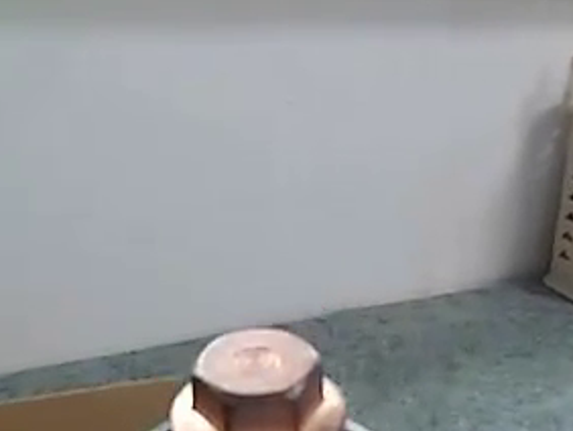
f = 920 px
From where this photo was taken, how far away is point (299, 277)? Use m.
Its depth is about 0.635 m.
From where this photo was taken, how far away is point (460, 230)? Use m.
Its depth is about 0.697 m.
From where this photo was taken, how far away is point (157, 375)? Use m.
Its depth is about 0.556 m.
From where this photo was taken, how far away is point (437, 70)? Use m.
Its depth is about 0.638 m.
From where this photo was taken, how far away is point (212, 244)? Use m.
Its depth is about 0.592 m.
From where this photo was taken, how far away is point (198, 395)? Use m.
Its depth is about 0.118 m.
